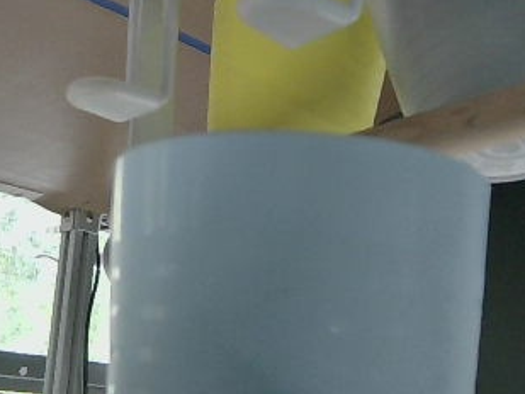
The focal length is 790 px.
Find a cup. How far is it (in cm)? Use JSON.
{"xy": [298, 291], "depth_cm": 10.2}
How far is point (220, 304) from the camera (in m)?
0.10
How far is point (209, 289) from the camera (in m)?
0.10
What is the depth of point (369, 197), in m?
0.10
